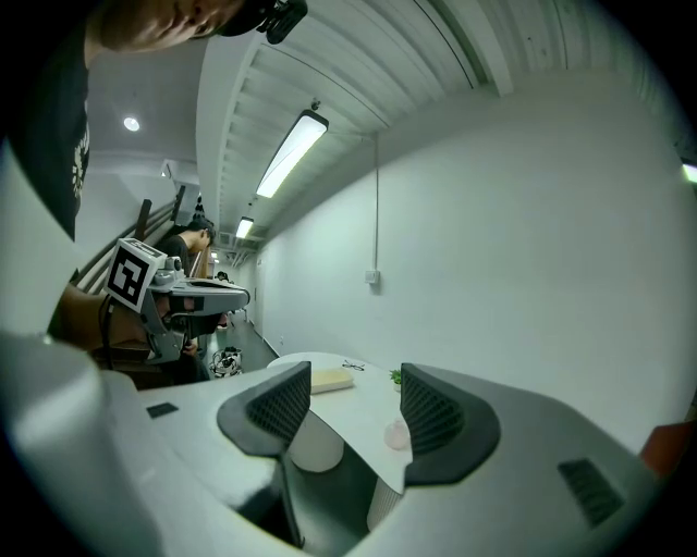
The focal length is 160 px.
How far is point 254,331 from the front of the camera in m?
3.689

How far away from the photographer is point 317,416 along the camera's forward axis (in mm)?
528

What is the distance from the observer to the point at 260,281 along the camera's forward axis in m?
3.406

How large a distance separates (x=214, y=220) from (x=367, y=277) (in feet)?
11.007

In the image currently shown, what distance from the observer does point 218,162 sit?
4.235ft

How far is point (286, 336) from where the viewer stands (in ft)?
6.921

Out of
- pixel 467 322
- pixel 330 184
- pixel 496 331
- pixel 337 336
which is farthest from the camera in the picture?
pixel 330 184

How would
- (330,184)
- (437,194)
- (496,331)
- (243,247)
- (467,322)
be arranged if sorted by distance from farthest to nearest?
(243,247) → (330,184) → (437,194) → (467,322) → (496,331)

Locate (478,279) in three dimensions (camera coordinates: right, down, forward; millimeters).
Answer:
(587, -7, 634)

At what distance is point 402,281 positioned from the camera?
0.936 m

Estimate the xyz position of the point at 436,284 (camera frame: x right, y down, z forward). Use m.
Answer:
(0.446, 0.021, 0.786)

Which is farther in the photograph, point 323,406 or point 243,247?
point 243,247

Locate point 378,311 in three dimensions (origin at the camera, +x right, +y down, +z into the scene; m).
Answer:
(0.189, 0.203, 1.046)

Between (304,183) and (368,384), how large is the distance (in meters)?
2.280

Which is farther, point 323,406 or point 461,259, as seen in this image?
point 461,259

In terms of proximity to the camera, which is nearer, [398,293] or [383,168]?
[398,293]

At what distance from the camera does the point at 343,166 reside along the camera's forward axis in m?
1.475

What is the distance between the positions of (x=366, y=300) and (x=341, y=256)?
462 mm

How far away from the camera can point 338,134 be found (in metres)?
1.200

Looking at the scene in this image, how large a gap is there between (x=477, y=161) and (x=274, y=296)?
287.2cm

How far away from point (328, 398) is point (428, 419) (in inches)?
29.29

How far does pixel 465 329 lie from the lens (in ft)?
2.153

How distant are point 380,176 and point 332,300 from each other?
1.079 metres
